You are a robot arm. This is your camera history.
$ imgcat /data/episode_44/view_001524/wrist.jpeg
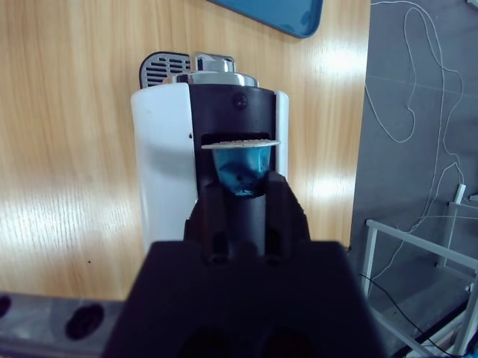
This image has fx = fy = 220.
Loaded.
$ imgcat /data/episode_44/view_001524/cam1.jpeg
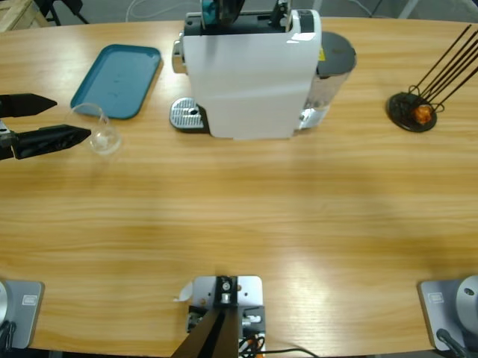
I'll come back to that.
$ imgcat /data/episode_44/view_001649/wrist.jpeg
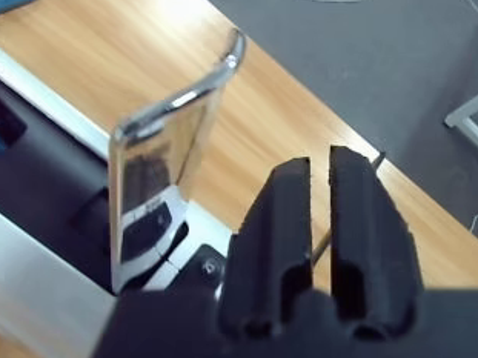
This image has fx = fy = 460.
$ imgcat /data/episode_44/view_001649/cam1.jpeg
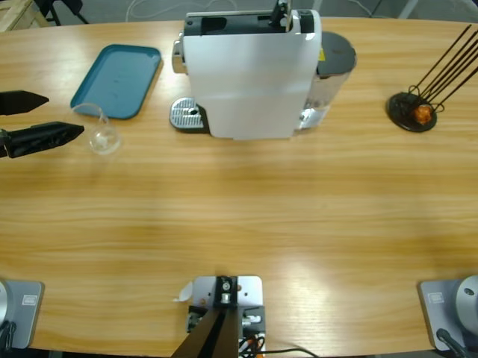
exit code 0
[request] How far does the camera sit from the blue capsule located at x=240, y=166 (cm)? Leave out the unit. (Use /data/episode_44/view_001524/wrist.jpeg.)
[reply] 10.8
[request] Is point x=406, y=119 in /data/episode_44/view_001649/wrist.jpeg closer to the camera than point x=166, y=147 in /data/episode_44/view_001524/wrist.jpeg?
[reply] no
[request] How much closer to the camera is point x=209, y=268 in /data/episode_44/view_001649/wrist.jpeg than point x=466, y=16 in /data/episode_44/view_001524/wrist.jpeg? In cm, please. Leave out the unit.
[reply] 156.5
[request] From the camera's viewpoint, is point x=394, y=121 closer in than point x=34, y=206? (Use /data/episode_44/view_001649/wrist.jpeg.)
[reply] no
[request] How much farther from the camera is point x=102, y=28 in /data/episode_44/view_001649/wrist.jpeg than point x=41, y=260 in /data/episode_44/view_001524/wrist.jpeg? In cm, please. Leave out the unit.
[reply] 26.5
